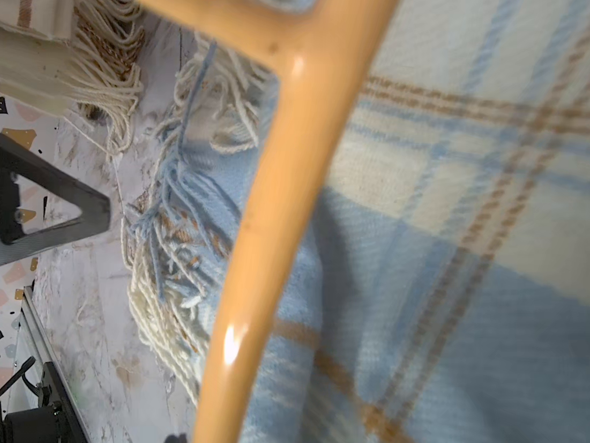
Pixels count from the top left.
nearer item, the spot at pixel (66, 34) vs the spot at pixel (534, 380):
spot at pixel (534, 380)
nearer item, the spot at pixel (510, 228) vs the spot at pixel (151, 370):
spot at pixel (510, 228)
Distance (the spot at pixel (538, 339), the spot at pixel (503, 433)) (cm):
2.9
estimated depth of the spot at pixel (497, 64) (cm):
12.9
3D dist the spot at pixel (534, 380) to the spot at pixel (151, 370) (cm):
25.1
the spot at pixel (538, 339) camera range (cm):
11.8
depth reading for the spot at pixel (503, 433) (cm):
12.2
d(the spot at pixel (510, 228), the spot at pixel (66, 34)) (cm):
32.3
